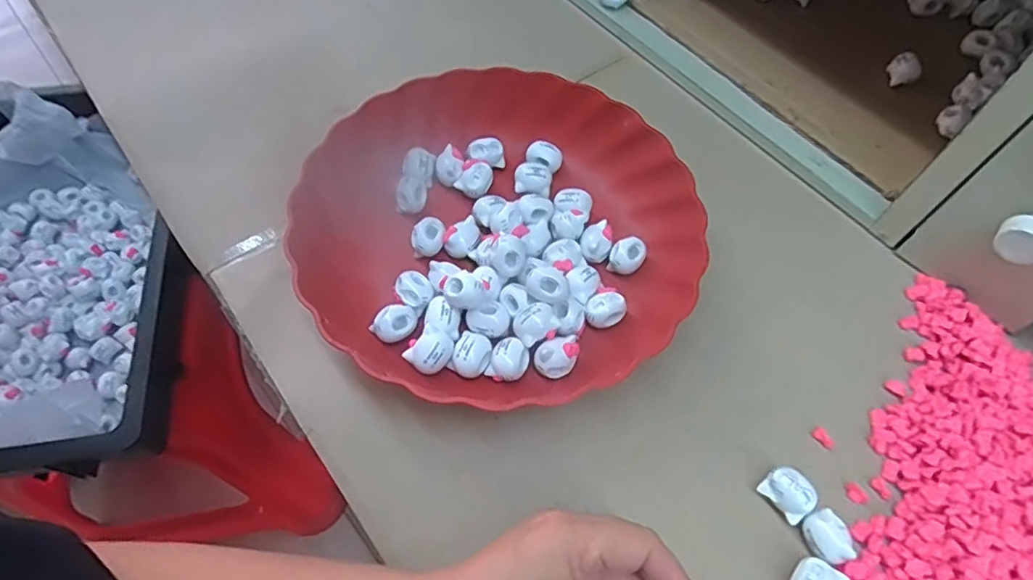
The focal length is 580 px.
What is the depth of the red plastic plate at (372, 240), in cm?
36.8
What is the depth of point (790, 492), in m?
0.303
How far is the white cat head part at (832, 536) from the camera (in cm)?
29.7
